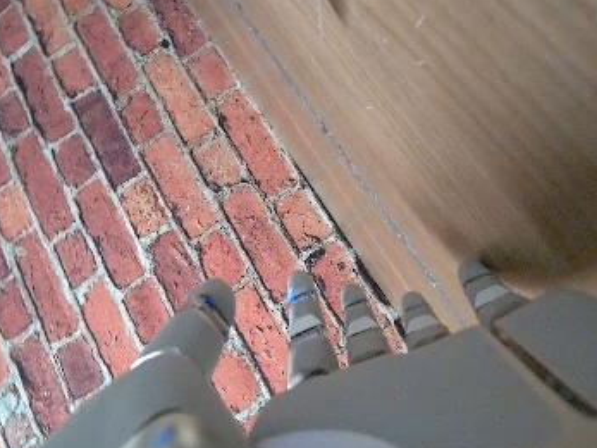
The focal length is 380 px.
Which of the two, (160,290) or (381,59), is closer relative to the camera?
(381,59)

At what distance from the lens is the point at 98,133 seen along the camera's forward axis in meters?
0.70

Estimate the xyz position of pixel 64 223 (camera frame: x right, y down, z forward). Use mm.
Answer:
(-391, 2, 666)

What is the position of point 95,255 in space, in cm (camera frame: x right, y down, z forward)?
(-33.0, 5.1, 64.1)

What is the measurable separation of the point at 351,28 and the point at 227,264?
45.6 centimetres

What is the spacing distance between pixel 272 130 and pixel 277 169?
0.214 ft

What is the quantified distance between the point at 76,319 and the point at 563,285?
0.67 meters

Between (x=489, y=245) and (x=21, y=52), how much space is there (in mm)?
901

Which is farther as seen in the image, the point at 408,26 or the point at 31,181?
the point at 31,181

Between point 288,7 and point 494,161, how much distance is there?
17.2 cm

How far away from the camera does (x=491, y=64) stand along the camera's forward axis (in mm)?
113

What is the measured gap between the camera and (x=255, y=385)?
54.3 centimetres

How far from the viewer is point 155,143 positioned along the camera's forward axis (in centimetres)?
67.4

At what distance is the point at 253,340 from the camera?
56.0cm

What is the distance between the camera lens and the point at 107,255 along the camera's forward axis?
0.64 m

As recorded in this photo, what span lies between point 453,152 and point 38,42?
867 millimetres

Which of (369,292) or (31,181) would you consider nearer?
(369,292)

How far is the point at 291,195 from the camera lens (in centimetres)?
61.0

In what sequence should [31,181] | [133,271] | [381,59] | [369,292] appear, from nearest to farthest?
1. [381,59]
2. [369,292]
3. [133,271]
4. [31,181]

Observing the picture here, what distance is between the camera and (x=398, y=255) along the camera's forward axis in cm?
33.9

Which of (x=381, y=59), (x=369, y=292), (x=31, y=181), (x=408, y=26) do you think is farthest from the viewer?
(x=31, y=181)

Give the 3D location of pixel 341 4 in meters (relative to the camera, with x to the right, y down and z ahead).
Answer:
(0.020, -0.089, 0.181)

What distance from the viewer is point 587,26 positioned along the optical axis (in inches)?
3.19
